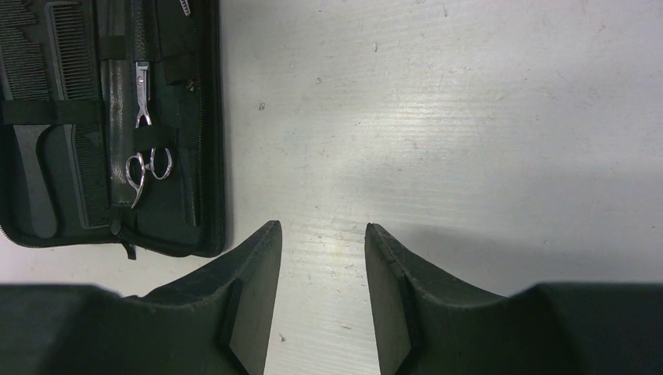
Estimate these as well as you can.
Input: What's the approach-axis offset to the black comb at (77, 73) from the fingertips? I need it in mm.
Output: That'd be 161 millimeters.
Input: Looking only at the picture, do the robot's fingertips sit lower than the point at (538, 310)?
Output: No.
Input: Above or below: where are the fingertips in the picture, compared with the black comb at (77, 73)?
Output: The fingertips appear below the black comb at (77, 73) in the picture.
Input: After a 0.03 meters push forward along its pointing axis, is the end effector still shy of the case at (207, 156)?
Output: yes
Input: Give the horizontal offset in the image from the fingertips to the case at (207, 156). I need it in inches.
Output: About 3.1 inches left.
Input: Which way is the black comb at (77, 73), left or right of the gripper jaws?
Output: Left, judging by the image.
